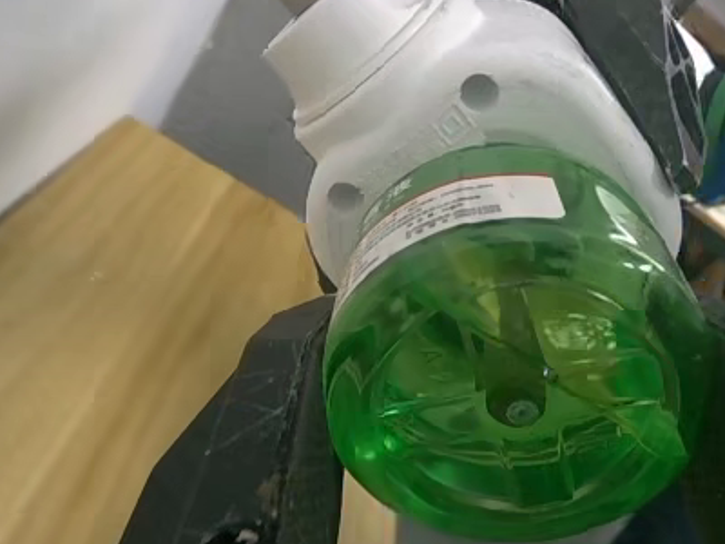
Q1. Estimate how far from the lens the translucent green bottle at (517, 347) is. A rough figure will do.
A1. 3 in or so.

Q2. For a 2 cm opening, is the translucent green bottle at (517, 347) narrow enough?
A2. no

